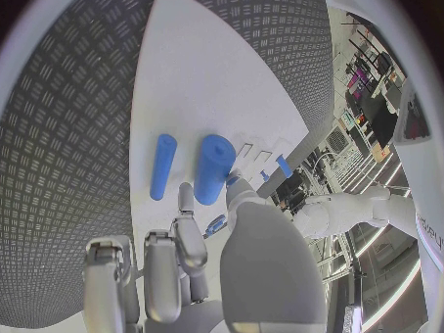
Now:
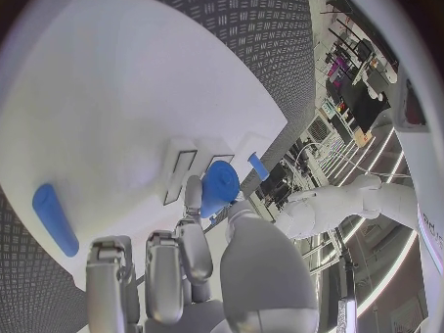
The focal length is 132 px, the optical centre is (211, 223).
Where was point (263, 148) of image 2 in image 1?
[287, 152]
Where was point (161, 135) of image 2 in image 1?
[232, 128]
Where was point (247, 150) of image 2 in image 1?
[277, 151]
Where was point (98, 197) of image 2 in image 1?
[179, 161]
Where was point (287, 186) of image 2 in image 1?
[302, 193]
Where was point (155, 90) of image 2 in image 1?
[238, 99]
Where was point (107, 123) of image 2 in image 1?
[207, 110]
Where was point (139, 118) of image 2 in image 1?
[224, 114]
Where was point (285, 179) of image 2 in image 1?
[301, 186]
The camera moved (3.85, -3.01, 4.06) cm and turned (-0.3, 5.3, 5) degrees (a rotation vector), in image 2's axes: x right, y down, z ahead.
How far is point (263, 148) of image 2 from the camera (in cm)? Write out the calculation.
In image 1: (287, 152)
Lens distortion: too large to triangulate
Estimated depth ≈ 25.2 cm
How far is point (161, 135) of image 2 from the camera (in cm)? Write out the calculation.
In image 1: (232, 128)
Lens distortion: too large to triangulate
Estimated depth ≈ 8.2 cm
